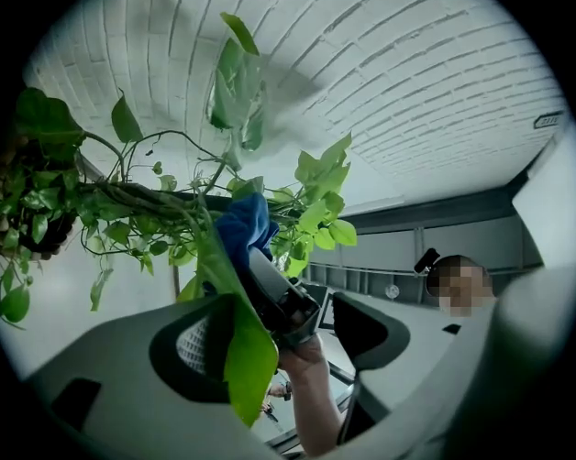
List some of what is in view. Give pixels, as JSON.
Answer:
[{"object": "hanging leaf", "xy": [249, 355]}]

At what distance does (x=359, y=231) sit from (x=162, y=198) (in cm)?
269.4

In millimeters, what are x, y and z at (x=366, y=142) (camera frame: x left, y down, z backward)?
(-383, -425, -555)

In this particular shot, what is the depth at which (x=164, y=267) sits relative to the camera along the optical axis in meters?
3.16

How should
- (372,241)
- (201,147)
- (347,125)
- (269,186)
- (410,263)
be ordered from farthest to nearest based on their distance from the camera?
(372,241) → (410,263) → (269,186) → (201,147) → (347,125)

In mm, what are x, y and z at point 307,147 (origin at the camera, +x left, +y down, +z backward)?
(-98, -407, -614)

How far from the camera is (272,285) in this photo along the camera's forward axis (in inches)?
6.35

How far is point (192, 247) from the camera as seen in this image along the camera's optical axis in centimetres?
42.1

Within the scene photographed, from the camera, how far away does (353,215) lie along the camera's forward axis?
253.8 centimetres

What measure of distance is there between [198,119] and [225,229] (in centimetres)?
55.7

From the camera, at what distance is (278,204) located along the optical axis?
0.55 meters

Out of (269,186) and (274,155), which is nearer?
(274,155)

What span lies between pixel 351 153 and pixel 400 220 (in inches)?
72.22

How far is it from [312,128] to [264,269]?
588 millimetres

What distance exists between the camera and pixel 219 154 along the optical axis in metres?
0.62

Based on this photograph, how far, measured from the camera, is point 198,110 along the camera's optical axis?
34.7 cm

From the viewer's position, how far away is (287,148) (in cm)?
62.5

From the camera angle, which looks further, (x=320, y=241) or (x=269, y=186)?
(x=269, y=186)
